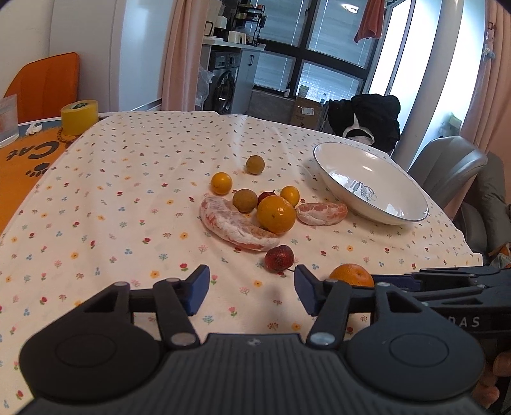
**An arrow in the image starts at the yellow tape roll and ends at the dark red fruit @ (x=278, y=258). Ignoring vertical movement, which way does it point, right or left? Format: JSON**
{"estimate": "right"}

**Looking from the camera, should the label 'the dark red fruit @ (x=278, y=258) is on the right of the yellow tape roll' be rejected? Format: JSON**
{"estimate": "no"}

